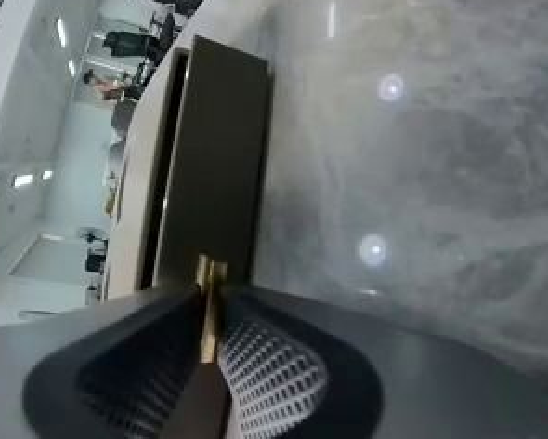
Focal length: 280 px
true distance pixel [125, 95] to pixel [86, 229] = 3.9 meters
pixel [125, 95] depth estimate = 2.8 meters
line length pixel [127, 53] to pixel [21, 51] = 1.7 meters
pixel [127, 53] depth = 2.6 meters
